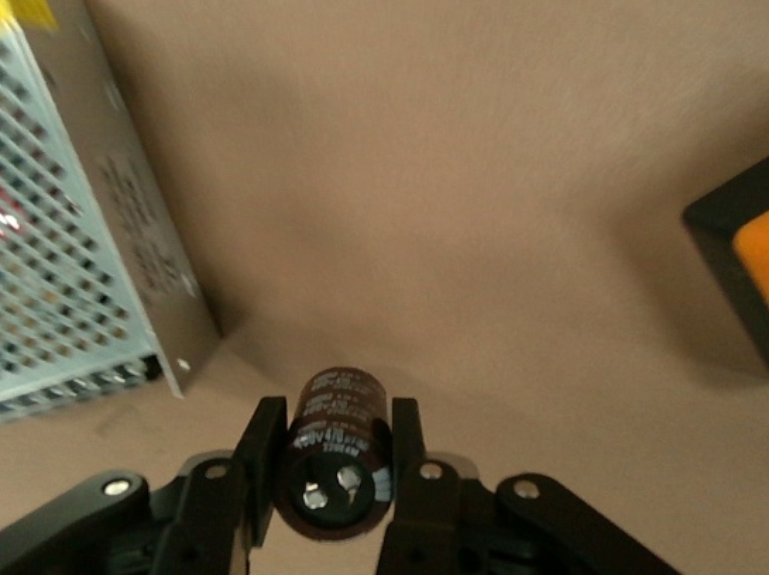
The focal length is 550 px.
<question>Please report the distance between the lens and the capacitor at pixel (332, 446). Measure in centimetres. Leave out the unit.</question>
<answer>12.6</answer>
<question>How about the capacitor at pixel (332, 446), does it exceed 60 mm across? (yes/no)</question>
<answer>no</answer>
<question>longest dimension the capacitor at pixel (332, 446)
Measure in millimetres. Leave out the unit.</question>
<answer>43</answer>
